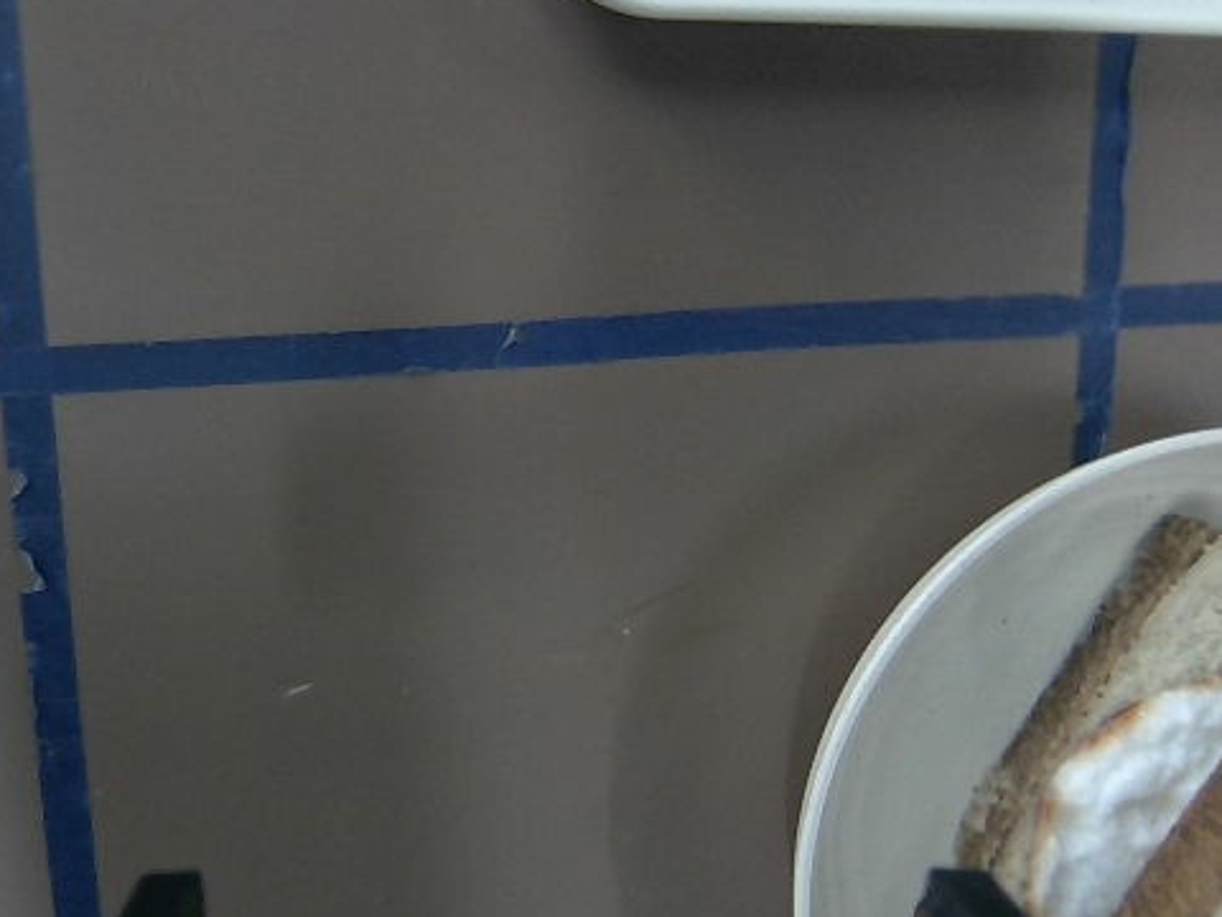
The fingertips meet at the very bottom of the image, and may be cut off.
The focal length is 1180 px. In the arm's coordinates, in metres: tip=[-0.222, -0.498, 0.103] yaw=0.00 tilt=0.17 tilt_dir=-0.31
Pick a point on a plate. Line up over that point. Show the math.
Plate: pixel (961, 658)
Going straight down, the gripper lands at: (445, 659)
Gap right in the picture ≈ 0.121 m
Gap up in the picture ≈ -0.007 m
Picture right, in the arm's axes = (cos(yaw), sin(yaw)) = (cos(0.00), sin(0.00)) = (1.000, 0.000)
Picture up, in the arm's axes = (-sin(yaw), cos(yaw)) = (0.000, 1.000)
Move = gap right × picture right + gap up × picture up = 0.121 × (1.000, 0.000) + (-0.007) × (0.000, 1.000) = (0.121, -0.007) m
New position = tip + move = (-0.222, -0.498) + (0.121, -0.007) = (-0.101, -0.505) m
Length of the move = √(0.121² + (-0.007)²) = 0.121 m
Lined up already (within 0.02 m)? 0.121 ≥ 0.02, so no
